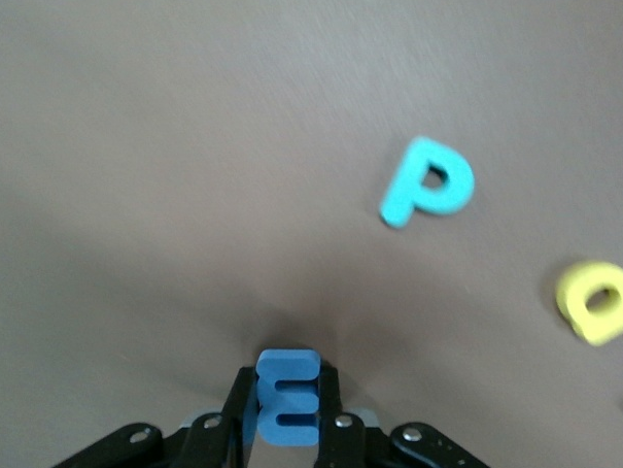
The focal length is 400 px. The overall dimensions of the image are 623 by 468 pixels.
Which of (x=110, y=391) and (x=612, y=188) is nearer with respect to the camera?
(x=612, y=188)

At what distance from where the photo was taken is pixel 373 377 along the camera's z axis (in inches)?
6.04

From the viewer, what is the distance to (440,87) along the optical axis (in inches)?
5.52

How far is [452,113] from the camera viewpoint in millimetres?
141

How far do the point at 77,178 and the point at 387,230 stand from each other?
0.12 metres

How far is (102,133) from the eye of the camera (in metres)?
0.15

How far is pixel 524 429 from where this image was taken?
0.494ft

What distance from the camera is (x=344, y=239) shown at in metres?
0.15

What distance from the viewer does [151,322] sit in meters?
0.16

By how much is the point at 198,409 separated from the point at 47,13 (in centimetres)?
16.3

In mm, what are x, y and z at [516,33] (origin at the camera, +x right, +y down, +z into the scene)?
(70, -68, 136)

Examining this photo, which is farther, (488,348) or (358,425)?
(488,348)

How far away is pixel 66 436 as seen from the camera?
16.9cm

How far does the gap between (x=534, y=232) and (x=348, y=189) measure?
0.07m

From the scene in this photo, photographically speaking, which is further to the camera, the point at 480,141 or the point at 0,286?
the point at 0,286

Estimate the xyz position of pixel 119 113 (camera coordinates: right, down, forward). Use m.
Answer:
(-0.073, -0.045, 0.151)

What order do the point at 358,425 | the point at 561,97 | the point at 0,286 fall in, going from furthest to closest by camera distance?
the point at 0,286, the point at 561,97, the point at 358,425

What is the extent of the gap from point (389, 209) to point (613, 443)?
4.84 inches

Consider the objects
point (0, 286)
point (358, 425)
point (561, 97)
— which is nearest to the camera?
point (358, 425)

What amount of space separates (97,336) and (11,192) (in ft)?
0.22

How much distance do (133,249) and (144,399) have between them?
0.205ft

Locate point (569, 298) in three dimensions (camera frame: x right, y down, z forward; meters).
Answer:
(0.091, 0.023, 0.139)

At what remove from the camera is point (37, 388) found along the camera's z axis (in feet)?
0.55
